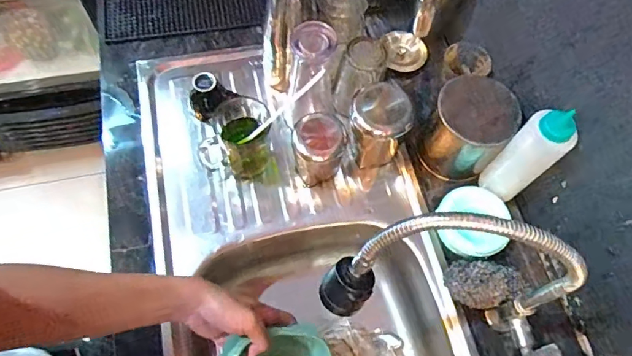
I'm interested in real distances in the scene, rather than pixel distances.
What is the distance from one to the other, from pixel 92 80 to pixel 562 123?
50.84 inches

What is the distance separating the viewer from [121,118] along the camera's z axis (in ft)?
2.59

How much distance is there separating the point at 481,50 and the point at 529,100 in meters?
0.14

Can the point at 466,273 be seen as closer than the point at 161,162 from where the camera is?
Yes

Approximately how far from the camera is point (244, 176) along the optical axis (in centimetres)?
69.8

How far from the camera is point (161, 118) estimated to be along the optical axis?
783mm

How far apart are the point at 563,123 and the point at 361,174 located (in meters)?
0.29

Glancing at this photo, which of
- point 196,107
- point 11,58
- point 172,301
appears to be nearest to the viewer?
point 172,301

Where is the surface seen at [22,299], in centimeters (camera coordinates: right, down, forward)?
(-27.2, 11.3, 43.2)

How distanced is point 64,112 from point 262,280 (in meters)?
1.03

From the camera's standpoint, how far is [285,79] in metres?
0.75

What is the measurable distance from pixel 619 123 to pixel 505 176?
0.578ft

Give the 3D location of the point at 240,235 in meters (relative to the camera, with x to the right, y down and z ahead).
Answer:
(-0.106, 0.081, 0.659)

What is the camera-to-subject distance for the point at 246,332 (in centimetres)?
49.7

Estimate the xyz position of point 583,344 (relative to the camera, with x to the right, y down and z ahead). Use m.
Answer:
(0.364, 0.227, 0.633)

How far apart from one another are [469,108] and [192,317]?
0.43 meters

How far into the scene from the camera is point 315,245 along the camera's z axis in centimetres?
74.4

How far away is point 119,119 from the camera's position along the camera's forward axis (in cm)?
79.1

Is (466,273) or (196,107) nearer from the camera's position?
(466,273)

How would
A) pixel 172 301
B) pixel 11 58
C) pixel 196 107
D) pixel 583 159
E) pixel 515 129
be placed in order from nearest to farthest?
pixel 172 301 < pixel 583 159 < pixel 515 129 < pixel 196 107 < pixel 11 58

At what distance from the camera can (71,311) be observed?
45.4 cm

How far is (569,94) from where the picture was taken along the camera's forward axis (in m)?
0.57

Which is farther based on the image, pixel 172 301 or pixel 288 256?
pixel 288 256
